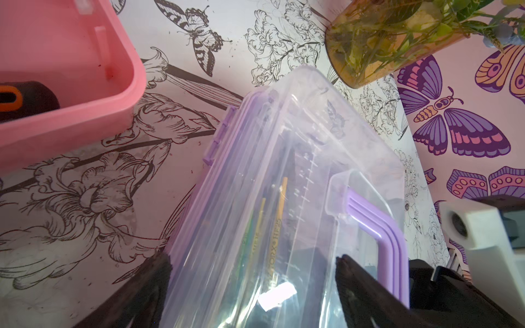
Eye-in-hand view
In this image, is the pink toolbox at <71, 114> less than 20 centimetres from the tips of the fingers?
Yes.
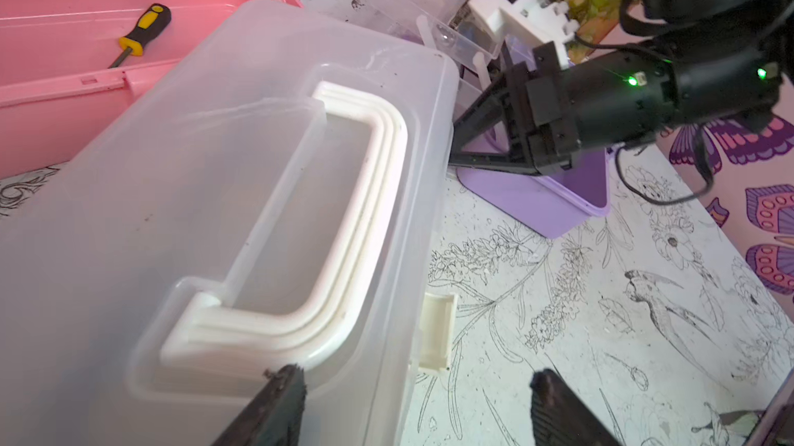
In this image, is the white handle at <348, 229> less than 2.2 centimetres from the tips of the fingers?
No.
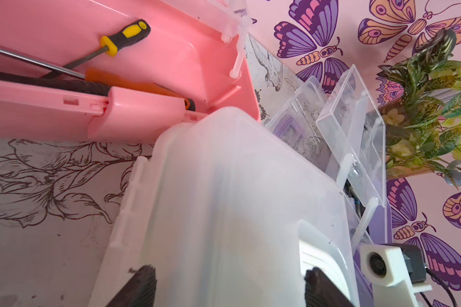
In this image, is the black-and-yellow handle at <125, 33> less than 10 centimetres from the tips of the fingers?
No.
